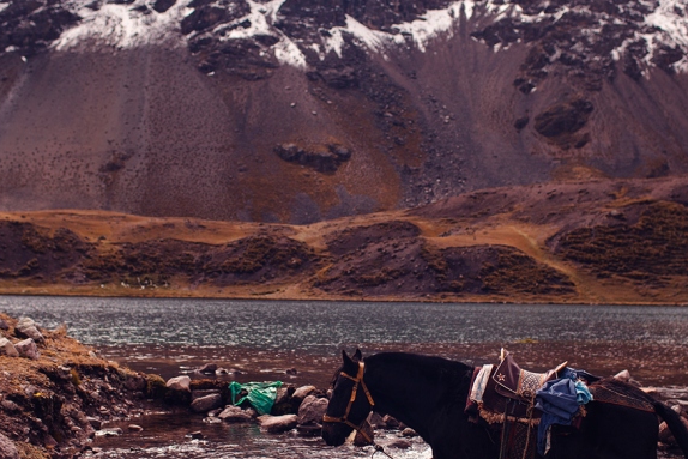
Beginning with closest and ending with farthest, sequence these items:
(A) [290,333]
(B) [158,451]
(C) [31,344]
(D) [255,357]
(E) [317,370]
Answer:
(B) [158,451], (C) [31,344], (E) [317,370], (D) [255,357], (A) [290,333]

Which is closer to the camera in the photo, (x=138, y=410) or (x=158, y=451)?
(x=158, y=451)

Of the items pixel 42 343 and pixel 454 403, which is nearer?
pixel 454 403

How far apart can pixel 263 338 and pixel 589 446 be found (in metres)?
48.9

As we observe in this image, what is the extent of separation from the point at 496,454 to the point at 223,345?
41743mm

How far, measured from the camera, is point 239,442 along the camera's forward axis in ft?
63.6

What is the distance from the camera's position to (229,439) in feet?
65.3

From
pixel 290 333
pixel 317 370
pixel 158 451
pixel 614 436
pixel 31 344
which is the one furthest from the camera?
pixel 290 333

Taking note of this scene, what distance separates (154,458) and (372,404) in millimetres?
8278

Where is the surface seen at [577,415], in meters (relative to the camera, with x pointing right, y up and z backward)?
(3.73, -2.98, -10.41)

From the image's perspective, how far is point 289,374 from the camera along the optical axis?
34.5 metres

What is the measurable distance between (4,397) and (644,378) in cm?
2987

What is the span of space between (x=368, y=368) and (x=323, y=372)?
24.6 m

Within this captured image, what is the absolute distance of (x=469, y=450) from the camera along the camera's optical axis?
35.5 ft

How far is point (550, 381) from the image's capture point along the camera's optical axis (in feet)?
35.3

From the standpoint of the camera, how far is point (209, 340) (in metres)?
54.4

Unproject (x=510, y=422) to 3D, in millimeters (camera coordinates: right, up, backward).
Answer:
(2720, -3163, -10669)

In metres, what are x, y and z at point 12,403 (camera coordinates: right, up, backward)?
(-8.26, -4.36, -16.63)

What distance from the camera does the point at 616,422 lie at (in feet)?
34.2

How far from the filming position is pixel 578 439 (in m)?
10.5

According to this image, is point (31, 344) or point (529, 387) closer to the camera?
point (529, 387)

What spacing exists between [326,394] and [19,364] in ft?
33.3

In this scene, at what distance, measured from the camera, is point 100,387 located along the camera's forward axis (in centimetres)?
2314
